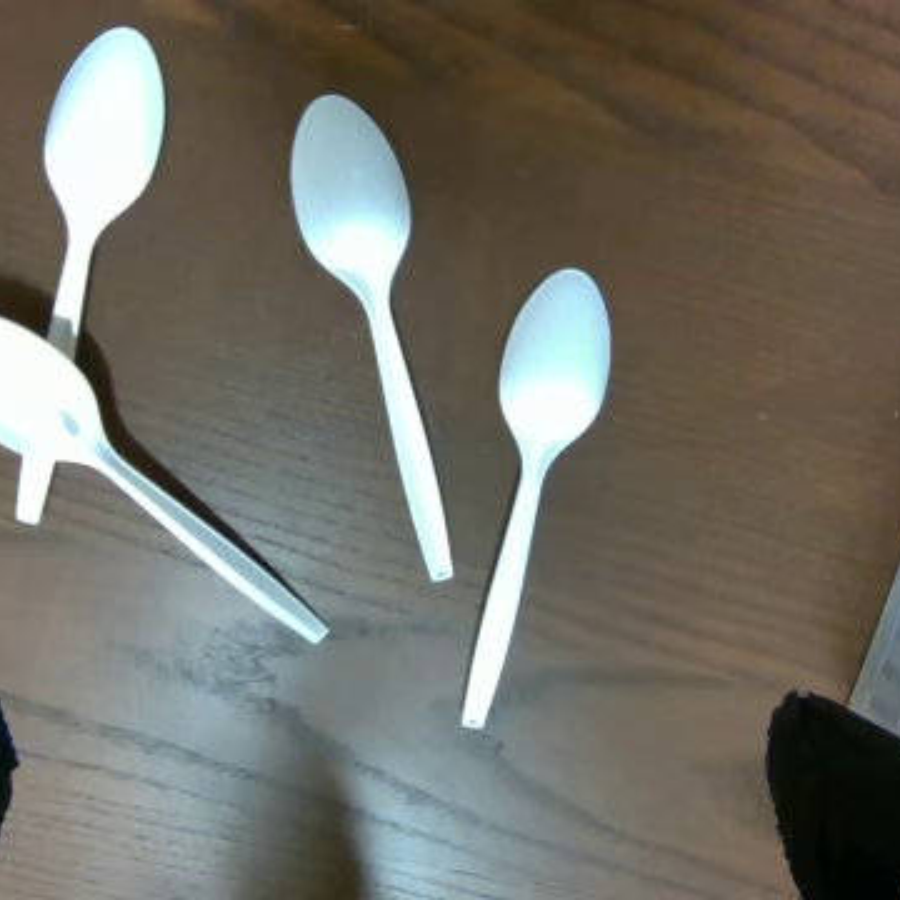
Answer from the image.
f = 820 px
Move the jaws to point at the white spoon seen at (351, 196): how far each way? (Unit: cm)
left: 0.9; up: 3.0

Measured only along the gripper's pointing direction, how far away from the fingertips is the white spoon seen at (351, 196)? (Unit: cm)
20.5

